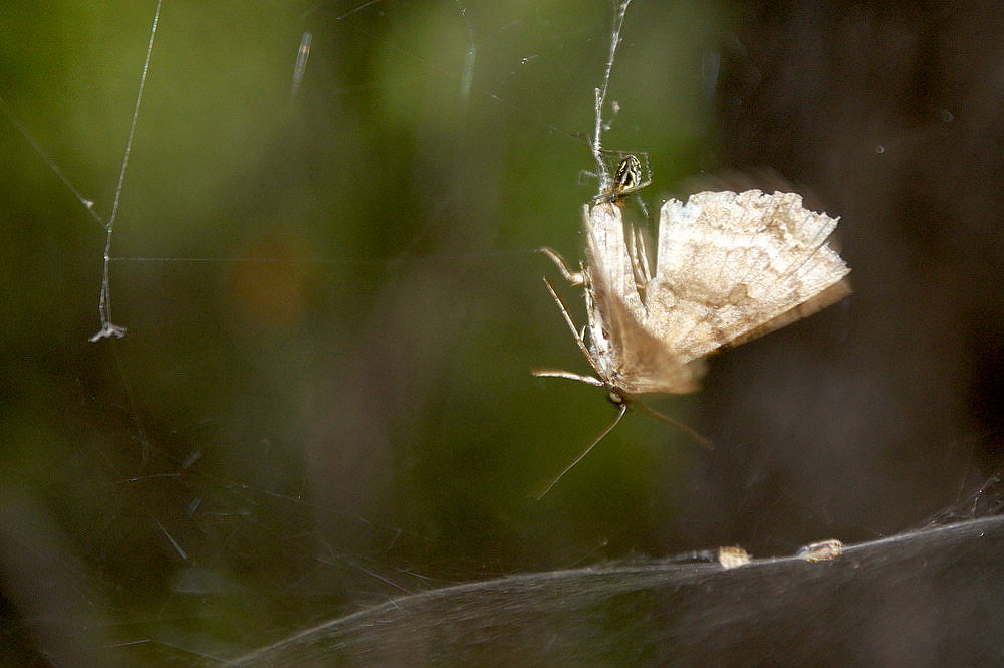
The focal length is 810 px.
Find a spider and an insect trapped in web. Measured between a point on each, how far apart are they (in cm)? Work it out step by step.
Spider: at (626, 179), depth ≈ 5.5 cm
Insect trapped in web: at (693, 290), depth ≈ 5.2 cm
Difference in the image plane ≈ 0.9 cm
Depth difference = 5.5 − 5.2 = 0.3 cm
Total distance = √(difference in the image plane² + depth difference²) = √(0.9² + 0.3²) = 0.9 cm
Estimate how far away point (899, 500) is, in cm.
6.0
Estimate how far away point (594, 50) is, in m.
0.06
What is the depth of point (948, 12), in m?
0.06
